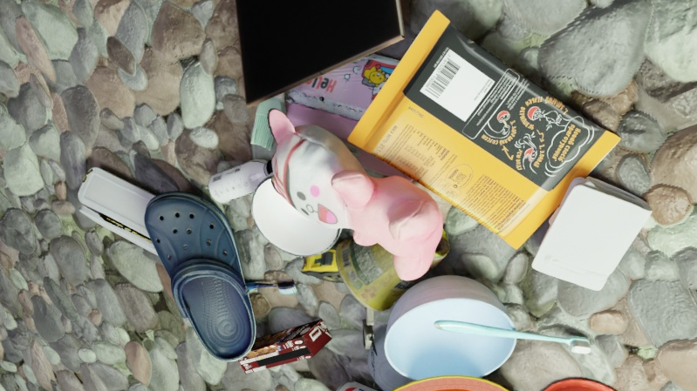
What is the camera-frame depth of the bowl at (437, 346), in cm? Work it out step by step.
Opposite edges: (386, 327), (513, 327)
Physical size across the view ≈ 14.8 cm
Apparent size = 513 − 386 = 127 px
Focal length ≈ 800 px
Distance = focal length × physical size / apparent size = 800 × 14.8 / 127 = 93.2 cm
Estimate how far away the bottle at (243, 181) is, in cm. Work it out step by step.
Opposite edges: (209, 193), (270, 169)
Physical size across the view ≈ 8.6 cm
Apparent size = √((270 − 209)² + (193 − 169)²) = 66 px
Distance = focal length × physical size / apparent size = 800 × 8.6 / 66 = 104.2 cm
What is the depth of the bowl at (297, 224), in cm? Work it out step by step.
Opposite edges: (254, 191), (331, 247)
Physical size across the view ≈ 11.6 cm
Apparent size = √((331 − 254)² + (247 − 191)²) = 95 px
Distance = focal length × physical size / apparent size = 800 × 11.6 / 95 = 97.7 cm
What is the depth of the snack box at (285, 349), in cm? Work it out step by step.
Opposite edges: (238, 361), (331, 333)
Physical size across the view ≈ 13.6 cm
Apparent size = √((331 − 238)² + (361 − 333)²) = 97 px
Distance = focal length × physical size / apparent size = 800 × 13.6 / 97 = 112.2 cm
